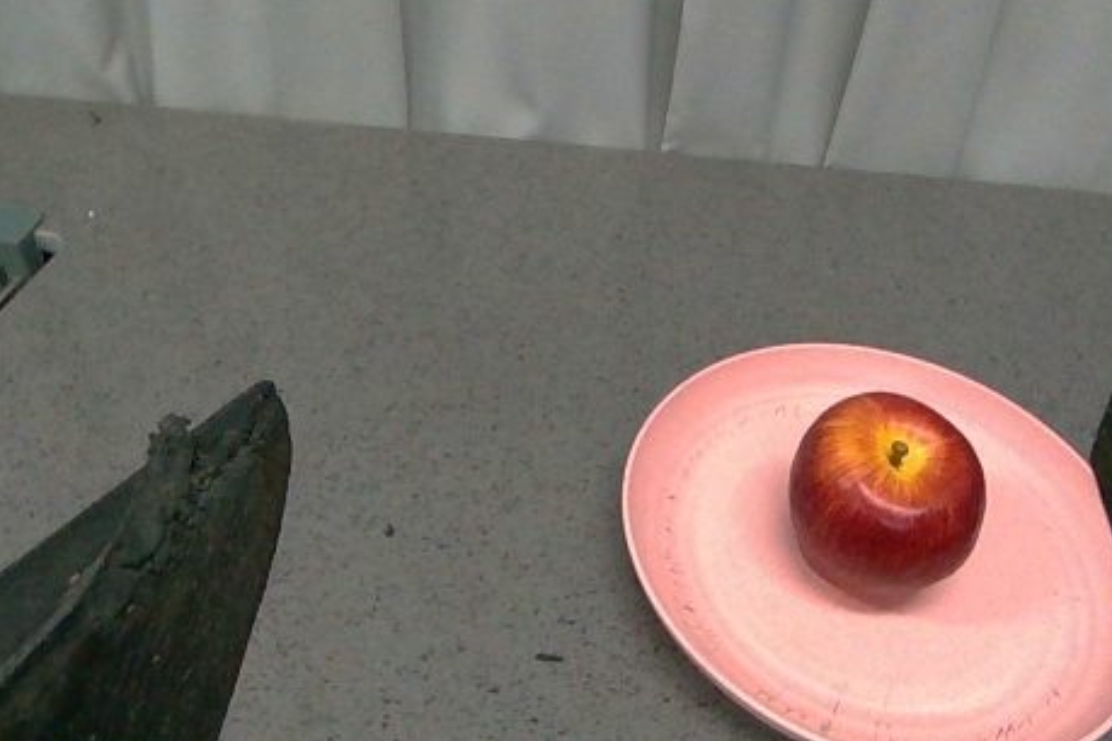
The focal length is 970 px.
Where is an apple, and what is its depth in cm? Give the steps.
Pixel: (883, 470)
Edge pixels: (886, 393), (886, 594)
Size in pixels = 594 - 393 = 201 px
Actual size ~ 8.2 cm
Distance from the camera = focal length * actual size / size in pixels = 970 * 8.2 / 201 = 39.6 cm
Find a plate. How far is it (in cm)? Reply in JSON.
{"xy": [1013, 662], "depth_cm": 39.3}
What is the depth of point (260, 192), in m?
0.68
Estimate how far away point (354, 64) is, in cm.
74.3
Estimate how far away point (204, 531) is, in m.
0.08
